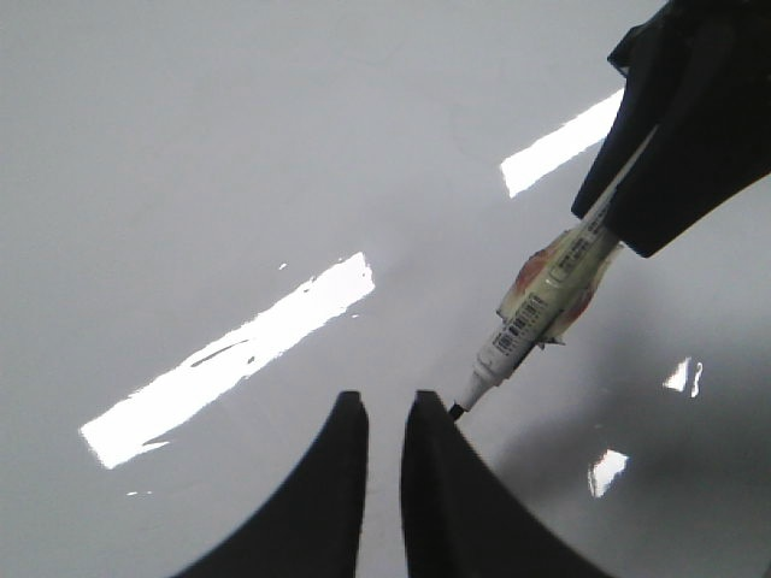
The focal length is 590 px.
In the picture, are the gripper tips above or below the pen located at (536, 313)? The gripper tips appear below the pen located at (536, 313) in the picture.
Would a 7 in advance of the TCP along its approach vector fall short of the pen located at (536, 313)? no
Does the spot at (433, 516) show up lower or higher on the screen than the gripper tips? In the image, the spot at (433, 516) appears lower than the gripper tips.
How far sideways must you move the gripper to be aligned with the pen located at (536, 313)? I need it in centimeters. 5.4 cm to the right or so.
